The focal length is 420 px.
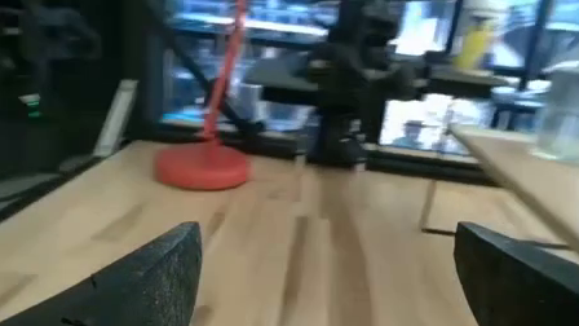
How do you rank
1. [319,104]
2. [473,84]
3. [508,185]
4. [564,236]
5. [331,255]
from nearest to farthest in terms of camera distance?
[564,236]
[508,185]
[331,255]
[319,104]
[473,84]

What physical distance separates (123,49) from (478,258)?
0.769 metres

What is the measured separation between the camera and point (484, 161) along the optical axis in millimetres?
396

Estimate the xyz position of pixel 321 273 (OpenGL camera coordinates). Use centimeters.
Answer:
(3.3, -11.4, -43.1)

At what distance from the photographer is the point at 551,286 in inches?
2.84

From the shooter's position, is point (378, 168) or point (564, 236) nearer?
point (564, 236)

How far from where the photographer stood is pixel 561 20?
291.8 centimetres

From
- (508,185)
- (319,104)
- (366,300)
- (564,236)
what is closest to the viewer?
(564,236)

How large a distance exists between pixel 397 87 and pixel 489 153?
20.9 cm

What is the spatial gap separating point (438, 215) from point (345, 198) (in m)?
0.136

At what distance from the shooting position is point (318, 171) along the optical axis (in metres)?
0.720

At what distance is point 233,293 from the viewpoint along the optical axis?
1.266ft

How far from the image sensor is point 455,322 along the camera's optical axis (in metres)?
0.379

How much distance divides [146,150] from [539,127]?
579 mm

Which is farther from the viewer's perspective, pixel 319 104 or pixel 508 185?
pixel 319 104

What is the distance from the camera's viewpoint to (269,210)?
555 mm

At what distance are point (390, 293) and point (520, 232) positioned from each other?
10.97 inches

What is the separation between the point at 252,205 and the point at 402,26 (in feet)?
1.069

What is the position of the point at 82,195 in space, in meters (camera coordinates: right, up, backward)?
(-0.261, -0.041, -0.529)

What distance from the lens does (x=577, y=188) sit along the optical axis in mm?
326

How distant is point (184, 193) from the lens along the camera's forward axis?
573 mm

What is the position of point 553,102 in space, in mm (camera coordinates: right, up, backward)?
(253, 58, -398)
